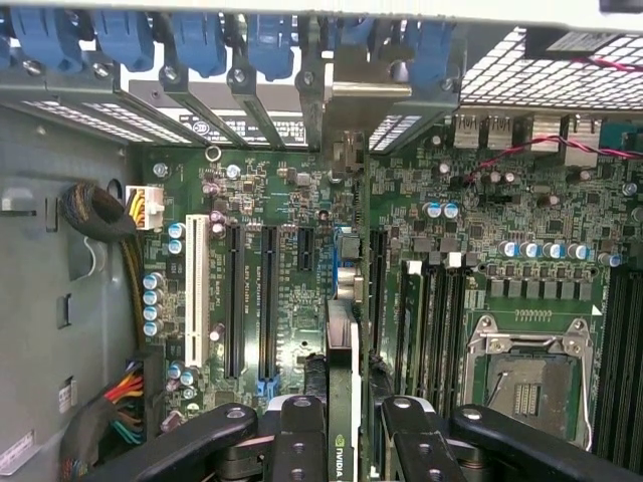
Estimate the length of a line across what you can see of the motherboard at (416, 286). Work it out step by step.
True span ≈ 27.3 cm
Opposite edges: (144, 265), (606, 301)
Span in the image = √((606 − 144)² + (301 − 265)²) = 463 px
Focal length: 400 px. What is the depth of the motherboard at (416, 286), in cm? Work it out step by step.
Depth = focal length × true span ÷ span in the image = 400 × 27.3 ÷ 463 = 23.6 cm
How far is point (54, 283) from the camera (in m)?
0.166
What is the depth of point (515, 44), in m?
0.121
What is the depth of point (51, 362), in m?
0.166
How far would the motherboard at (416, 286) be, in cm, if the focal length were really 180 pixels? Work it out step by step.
Depth = focal length × true span ÷ span in the image = 180 × 27.3 ÷ 463 = 10.6 cm
